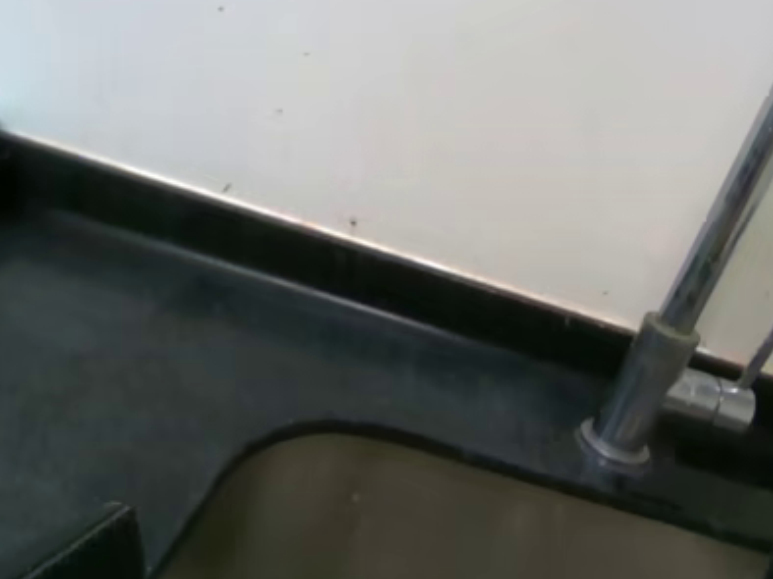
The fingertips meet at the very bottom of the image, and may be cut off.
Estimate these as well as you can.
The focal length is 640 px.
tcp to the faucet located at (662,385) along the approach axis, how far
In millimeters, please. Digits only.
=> 273
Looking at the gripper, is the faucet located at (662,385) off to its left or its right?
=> right
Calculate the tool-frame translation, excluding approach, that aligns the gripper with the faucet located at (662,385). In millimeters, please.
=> right 127 and down 147
